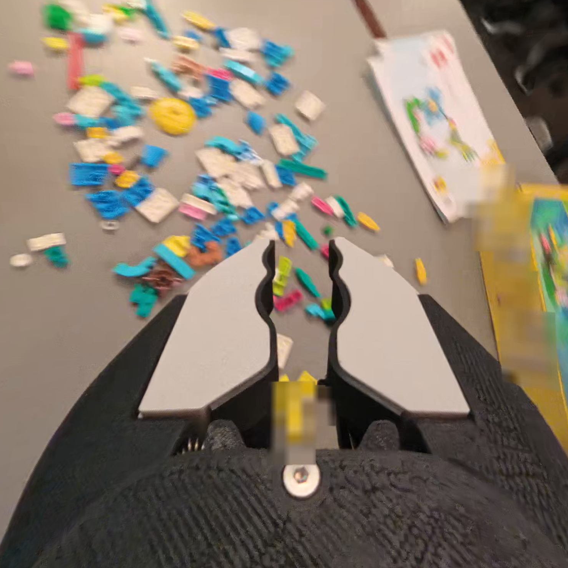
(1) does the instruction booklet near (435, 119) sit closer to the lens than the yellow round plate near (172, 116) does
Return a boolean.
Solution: false
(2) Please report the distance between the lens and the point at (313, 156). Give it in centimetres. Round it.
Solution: That's 29 centimetres.
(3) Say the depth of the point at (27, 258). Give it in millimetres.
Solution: 219 millimetres from the camera.
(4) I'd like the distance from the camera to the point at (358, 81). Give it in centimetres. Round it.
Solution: 31 centimetres, roughly.
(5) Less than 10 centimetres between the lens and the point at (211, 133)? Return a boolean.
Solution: false
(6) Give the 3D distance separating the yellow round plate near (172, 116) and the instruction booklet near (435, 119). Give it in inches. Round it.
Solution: Just about 11 inches.
